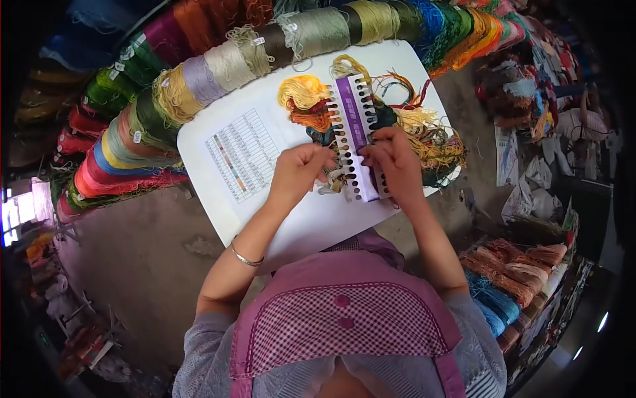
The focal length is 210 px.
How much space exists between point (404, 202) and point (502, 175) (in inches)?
73.05

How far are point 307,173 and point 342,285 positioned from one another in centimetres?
16.6

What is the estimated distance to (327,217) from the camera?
415mm

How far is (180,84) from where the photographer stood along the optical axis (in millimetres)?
271

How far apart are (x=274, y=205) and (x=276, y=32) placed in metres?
0.313

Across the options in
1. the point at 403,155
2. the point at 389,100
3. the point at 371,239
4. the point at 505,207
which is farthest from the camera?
the point at 505,207

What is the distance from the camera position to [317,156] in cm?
32.4

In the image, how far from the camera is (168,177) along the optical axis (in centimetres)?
55.6

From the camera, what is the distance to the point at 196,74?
0.889 feet

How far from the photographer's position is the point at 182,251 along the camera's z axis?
1.285 m

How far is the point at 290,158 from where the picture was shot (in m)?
0.308

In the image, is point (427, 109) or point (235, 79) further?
point (427, 109)

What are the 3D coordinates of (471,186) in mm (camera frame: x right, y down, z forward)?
(1245, -114, 1286)

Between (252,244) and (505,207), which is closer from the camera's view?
(252,244)

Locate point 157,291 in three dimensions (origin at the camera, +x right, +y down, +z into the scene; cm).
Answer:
(-140.8, 81.6, 129.9)

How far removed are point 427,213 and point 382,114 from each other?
198mm

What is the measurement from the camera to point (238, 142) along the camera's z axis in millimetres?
380

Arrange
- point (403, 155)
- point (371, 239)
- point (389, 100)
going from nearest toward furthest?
point (403, 155) → point (389, 100) → point (371, 239)

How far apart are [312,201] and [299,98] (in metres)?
0.200

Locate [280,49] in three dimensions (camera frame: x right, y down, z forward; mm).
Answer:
(-60, -267, 288)

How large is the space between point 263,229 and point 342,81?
11.88 inches

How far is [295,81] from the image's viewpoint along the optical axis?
0.338 metres

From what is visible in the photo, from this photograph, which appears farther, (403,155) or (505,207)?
(505,207)
